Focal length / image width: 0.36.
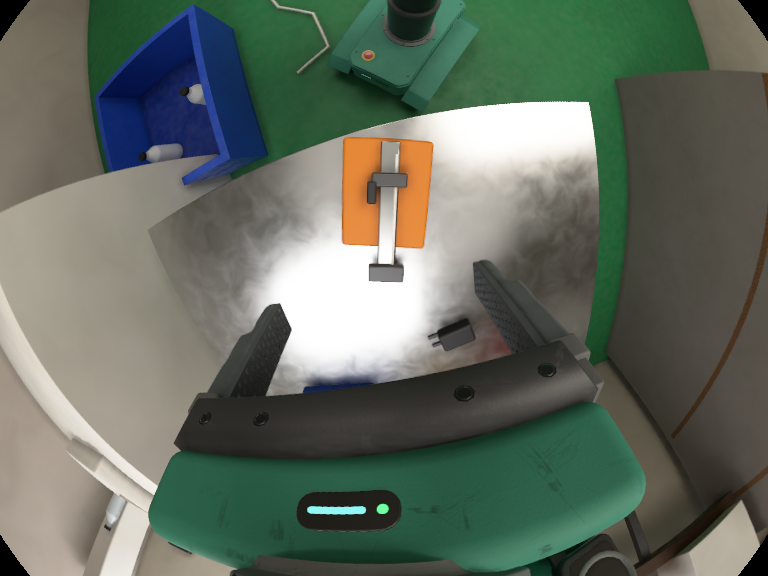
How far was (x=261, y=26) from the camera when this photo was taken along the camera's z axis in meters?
0.806

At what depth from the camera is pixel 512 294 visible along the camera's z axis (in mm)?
106

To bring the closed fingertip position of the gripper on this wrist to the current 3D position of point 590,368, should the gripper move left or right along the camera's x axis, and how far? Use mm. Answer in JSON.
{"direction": "right", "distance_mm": 66}

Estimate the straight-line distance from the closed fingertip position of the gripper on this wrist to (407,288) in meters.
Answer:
0.357

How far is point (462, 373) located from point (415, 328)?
1.616ft

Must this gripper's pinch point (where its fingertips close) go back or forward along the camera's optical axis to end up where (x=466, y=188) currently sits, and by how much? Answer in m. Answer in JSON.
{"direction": "forward", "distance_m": 0.266}

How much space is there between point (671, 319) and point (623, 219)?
68.4 cm

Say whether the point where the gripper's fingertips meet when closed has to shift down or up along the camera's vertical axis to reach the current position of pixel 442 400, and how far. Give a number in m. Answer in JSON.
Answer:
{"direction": "down", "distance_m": 0.019}

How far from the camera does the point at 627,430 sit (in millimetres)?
1188

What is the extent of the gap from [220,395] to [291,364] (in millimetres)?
557

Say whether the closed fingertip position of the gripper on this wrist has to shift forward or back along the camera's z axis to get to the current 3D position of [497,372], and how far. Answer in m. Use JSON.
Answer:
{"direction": "back", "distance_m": 0.094}

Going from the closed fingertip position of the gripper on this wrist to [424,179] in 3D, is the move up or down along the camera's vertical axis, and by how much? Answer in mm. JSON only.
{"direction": "up", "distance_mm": 175}

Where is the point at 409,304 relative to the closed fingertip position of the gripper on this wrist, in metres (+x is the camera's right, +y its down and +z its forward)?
(0.053, 0.026, 0.370)

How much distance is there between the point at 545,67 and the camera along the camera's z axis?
88.2 centimetres

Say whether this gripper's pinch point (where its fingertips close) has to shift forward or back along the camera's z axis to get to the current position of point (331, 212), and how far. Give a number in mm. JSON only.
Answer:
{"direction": "forward", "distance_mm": 289}

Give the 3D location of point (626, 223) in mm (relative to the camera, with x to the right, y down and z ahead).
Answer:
(1538, -409, 1232)

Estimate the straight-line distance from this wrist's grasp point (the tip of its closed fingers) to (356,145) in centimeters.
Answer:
32.0

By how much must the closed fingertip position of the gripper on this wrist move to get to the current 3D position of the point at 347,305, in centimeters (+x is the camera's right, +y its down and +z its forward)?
(-6.6, 2.8, 37.2)

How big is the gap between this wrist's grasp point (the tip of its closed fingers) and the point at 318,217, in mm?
335

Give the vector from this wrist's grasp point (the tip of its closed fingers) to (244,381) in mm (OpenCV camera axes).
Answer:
(-54, 33, -53)
